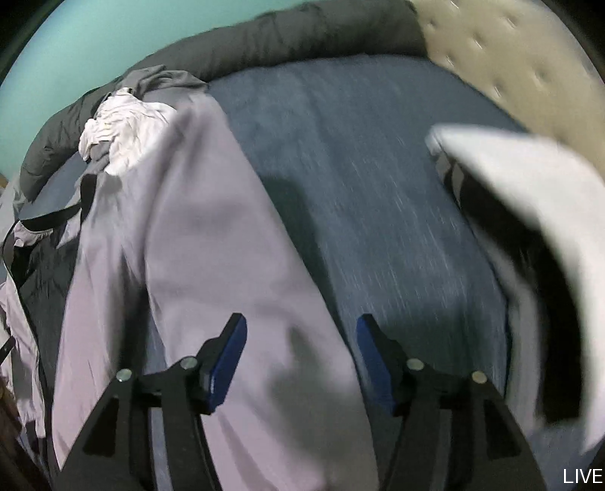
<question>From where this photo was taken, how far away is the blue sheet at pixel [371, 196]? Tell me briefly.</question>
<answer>Maybe 23.3 centimetres.</answer>
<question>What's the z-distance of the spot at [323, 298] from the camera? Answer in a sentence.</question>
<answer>That's 17.5 centimetres.</answer>
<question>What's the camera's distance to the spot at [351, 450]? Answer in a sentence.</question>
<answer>The spot at [351, 450] sits about 12.1 centimetres away.</answer>
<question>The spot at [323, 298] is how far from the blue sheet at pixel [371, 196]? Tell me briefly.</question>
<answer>Best guess: 12.6 centimetres.</answer>
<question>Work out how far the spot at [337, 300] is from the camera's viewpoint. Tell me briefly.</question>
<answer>Close to 18.6 centimetres.</answer>
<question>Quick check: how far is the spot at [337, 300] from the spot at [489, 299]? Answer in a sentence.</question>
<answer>I get 14.0 centimetres.</answer>
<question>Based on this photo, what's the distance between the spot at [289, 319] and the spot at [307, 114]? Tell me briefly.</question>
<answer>About 33.4 centimetres.</answer>
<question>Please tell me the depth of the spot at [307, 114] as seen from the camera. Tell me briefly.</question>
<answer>33.6 centimetres from the camera.</answer>
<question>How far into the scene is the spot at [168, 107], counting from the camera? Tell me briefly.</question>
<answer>Depth: 39.2 centimetres.</answer>
